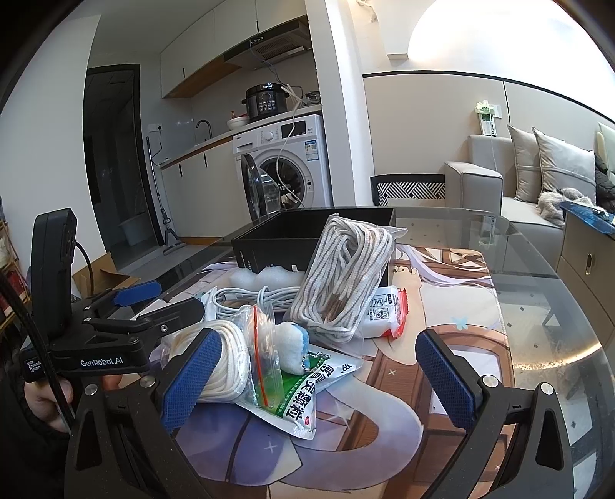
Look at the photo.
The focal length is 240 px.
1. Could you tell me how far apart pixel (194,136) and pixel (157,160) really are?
55.9 cm
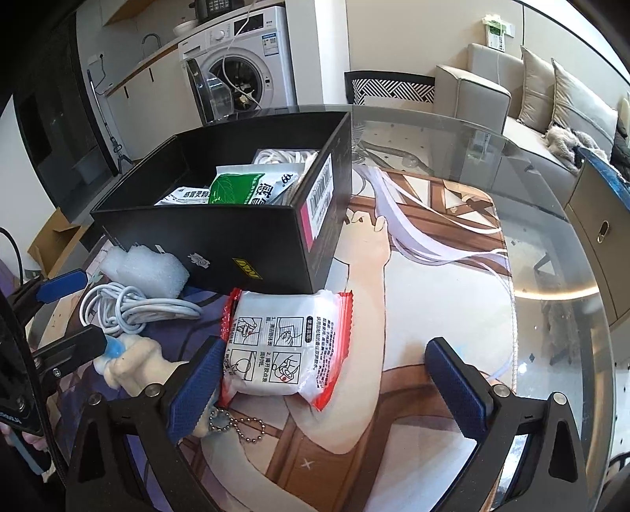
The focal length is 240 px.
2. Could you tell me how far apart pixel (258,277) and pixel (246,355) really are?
3.9 cm
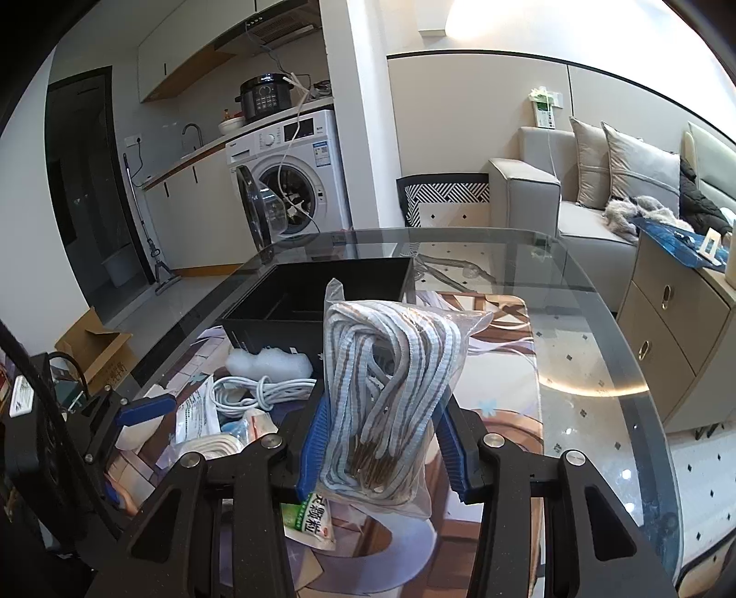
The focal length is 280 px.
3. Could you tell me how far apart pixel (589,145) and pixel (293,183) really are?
144.0 cm
